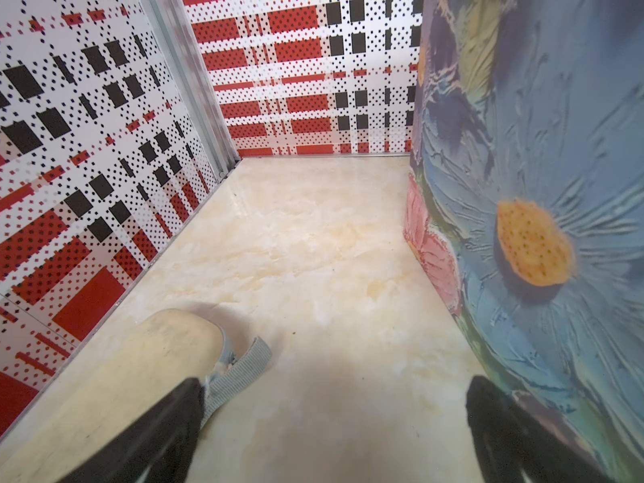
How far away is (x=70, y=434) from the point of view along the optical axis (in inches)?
5.98

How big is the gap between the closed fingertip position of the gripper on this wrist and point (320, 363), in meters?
0.11

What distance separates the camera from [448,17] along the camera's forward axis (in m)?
0.13

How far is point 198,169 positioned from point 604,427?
0.52 metres

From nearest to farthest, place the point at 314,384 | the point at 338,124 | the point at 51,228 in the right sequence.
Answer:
the point at 314,384 → the point at 51,228 → the point at 338,124

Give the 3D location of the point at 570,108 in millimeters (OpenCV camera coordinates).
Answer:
(82, -41, 85)

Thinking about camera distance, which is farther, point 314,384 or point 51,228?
point 51,228

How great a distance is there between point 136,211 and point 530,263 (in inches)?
16.42

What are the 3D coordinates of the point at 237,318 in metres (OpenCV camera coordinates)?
(-0.073, 0.063, 0.242)

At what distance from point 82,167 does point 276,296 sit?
9.85 inches

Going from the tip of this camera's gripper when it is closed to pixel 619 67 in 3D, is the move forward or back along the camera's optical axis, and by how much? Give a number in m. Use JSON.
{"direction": "back", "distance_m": 0.024}

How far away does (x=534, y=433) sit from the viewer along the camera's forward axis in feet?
0.21

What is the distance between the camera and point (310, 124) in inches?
17.92

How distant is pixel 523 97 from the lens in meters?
0.10

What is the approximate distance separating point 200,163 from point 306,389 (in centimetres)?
40.8

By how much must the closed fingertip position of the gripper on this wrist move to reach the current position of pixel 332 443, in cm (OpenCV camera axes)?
(0.3, 6.6, 7.3)

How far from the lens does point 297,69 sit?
40.5cm

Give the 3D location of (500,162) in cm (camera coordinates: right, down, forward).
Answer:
(8.1, -3.4, 11.9)

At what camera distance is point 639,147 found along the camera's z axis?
0.232 feet

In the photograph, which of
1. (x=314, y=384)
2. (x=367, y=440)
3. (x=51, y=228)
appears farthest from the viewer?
(x=51, y=228)

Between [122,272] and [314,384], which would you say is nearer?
[314,384]

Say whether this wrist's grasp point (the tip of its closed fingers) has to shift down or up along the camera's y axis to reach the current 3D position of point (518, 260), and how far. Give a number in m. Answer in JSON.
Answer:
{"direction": "up", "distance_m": 0.041}

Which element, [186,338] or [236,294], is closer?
[186,338]

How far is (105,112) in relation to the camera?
32.2 cm

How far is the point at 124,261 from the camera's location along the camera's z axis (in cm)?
35.2

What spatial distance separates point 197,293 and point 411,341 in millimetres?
201

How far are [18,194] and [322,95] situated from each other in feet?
1.19
